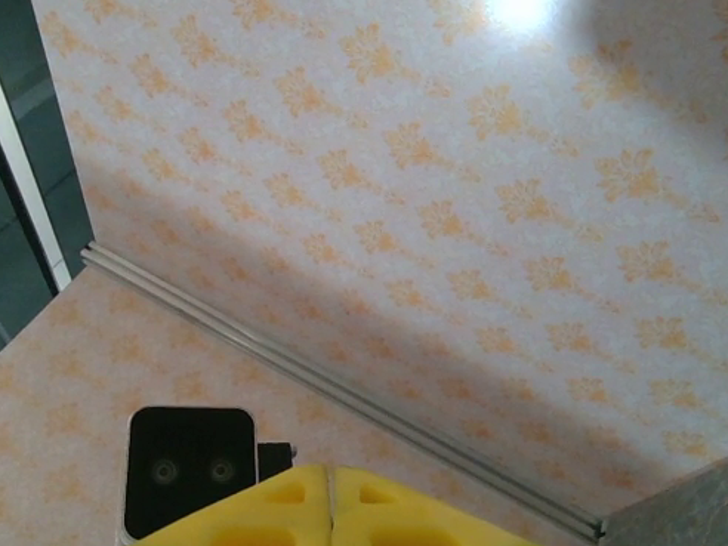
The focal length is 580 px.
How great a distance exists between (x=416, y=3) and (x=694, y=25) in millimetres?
198

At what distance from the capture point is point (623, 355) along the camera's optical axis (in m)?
0.636

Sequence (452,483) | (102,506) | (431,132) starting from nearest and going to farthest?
(431,132)
(102,506)
(452,483)

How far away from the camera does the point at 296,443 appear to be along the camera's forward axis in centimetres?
89.5

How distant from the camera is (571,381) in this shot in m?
0.701

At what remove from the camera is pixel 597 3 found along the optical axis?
1.341 feet

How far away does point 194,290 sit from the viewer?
3.156 ft

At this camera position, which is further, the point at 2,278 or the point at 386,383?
the point at 2,278

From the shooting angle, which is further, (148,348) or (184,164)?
(148,348)

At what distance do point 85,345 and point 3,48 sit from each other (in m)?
2.404

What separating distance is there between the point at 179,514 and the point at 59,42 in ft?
2.249

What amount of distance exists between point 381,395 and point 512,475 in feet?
0.781

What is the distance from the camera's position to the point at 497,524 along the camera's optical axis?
0.888 metres

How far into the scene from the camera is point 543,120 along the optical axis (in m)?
0.487

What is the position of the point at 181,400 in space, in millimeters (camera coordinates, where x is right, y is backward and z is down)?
(-288, -896, 201)

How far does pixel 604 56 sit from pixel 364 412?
0.651 meters

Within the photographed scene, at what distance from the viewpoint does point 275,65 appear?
0.564m

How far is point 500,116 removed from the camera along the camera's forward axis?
0.501 metres

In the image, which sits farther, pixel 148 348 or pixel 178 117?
pixel 148 348

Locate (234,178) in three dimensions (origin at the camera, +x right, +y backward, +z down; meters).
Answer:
(-0.161, -0.713, -0.117)

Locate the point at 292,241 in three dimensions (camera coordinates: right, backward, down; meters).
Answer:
(-0.094, -0.754, -0.040)

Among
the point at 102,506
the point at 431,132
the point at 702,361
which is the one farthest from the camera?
the point at 102,506

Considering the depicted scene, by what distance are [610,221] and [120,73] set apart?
1.834 feet
